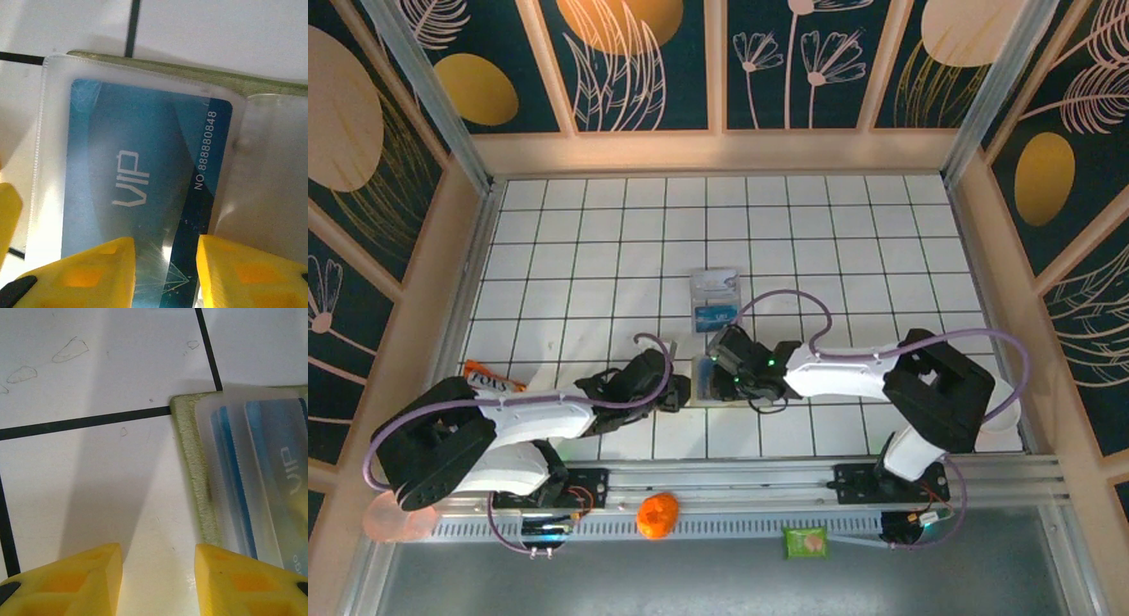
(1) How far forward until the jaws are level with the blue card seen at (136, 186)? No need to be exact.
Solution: 1 centimeter
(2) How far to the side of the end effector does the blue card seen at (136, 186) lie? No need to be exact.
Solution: left 1 centimeter
